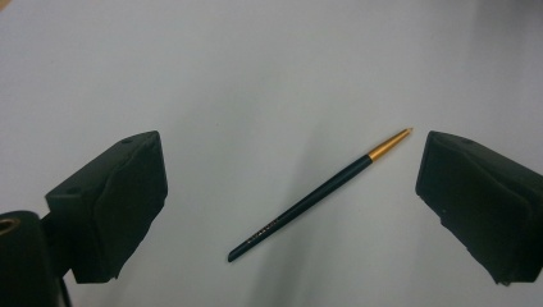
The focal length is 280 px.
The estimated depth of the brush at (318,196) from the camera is 17.7 cm.
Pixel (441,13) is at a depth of 23.5 cm.
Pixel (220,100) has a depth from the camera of 20.8 cm.
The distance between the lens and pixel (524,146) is 19.0 cm.
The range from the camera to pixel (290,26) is 23.3 cm.
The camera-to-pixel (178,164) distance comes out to 19.1 cm.
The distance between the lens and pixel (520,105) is 20.2 cm.
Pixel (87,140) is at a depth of 19.8 cm.
